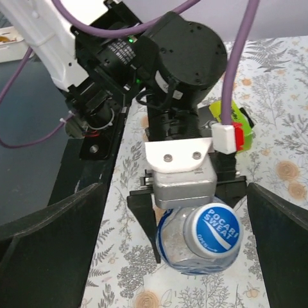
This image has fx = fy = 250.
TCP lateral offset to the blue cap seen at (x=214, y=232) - right: 0.02 m
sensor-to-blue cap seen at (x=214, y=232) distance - 0.13 m
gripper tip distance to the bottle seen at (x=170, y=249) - 0.05 m
